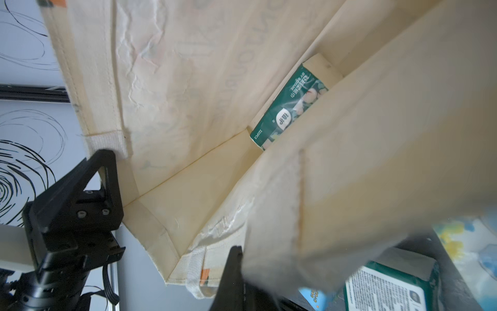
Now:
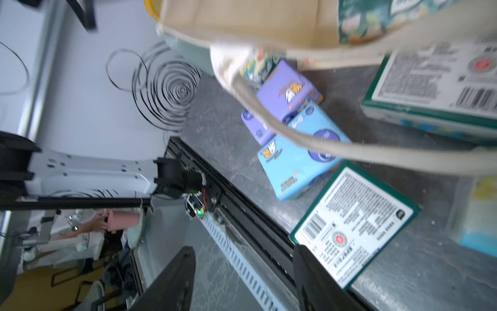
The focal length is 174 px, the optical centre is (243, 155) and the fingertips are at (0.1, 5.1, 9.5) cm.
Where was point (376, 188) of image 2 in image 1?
[378, 273]
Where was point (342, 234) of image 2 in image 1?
out of view
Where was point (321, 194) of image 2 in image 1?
[345, 294]
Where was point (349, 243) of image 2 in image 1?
out of view
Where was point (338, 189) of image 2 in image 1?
[352, 284]
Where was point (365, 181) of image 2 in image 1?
[366, 269]
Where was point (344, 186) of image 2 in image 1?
[354, 279]
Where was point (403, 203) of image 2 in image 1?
[409, 283]
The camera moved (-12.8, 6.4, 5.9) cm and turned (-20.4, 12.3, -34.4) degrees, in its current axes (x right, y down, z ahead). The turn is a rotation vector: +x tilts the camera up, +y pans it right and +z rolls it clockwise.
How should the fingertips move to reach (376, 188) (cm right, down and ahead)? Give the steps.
Match in image 1: (378, 273)
Lens distortion: small
Corrected for the turn = (378, 273) rotated by (20.4, -12.3, 34.4) degrees = (261, 225)
Disparity in x = 261 - 376 = -115 px
Pixels from centre = 261 - 243 = 18 px
Depth = (focal length * move right - pixels from centre * move ahead) / disparity = (174 * (-12.8) - 18 * 5.9) / (-115) = (-2227.2 - 106.2) / (-115) = -2333.4 / (-115) = 20.3 cm
Right of the camera: about 15.6 cm
Down from the camera: about 3.6 cm
Offset = (right, down, depth) - fingertips = (15.6, 3.6, 20.3) - (0.1, 5.1, 9.5) = (15.5, -1.5, 10.8) cm
Between the fingers? no
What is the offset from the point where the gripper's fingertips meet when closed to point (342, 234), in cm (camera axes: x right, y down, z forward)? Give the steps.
Match in image 1: out of view, so can't triangulate
Depth: about 22.3 cm
Right of the camera: about 12.7 cm
Down from the camera: about 9.5 cm
Offset = (right, down, depth) - fingertips = (12.7, 9.5, 22.3) - (0.1, 5.1, 9.5) = (12.6, 4.4, 12.8) cm
Between the fingers? no
